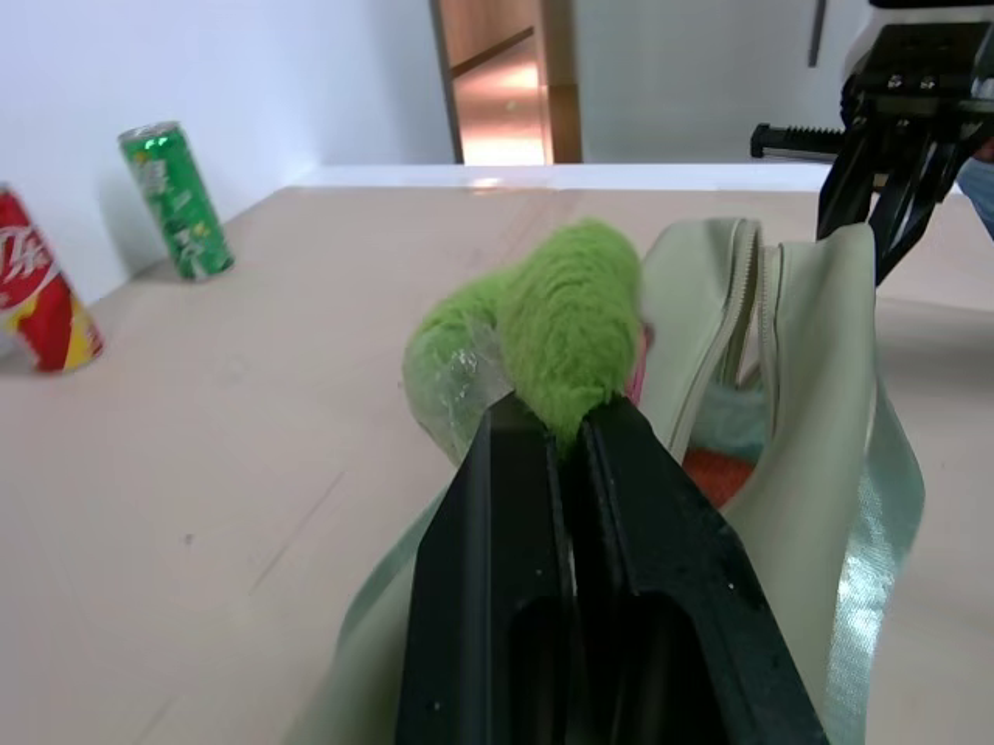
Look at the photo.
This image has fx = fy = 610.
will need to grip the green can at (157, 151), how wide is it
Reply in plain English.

The real-world width of the green can at (157, 151) is close to 2.0 inches.

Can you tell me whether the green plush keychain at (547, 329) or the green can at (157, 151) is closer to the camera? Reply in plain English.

Between the green plush keychain at (547, 329) and the green can at (157, 151), the one more in the foreground is the green plush keychain.

